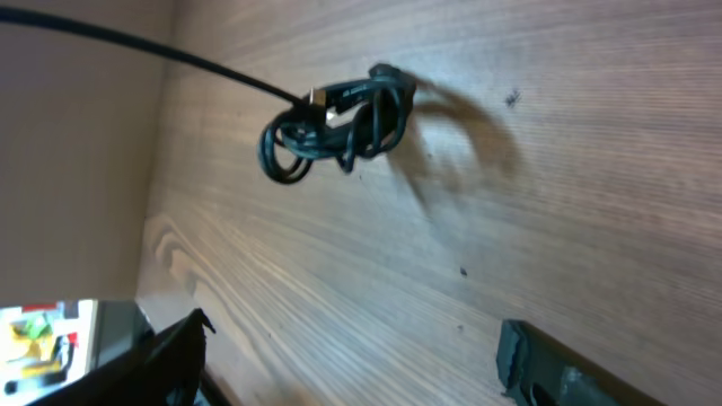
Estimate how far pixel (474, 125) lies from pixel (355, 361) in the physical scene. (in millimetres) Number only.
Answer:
228
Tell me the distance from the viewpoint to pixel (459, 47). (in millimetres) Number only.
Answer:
278
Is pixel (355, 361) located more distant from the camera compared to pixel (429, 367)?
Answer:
yes
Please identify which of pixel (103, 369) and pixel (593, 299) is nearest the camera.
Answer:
pixel (103, 369)
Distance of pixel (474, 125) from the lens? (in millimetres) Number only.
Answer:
265
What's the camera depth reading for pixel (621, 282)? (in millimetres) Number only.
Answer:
197
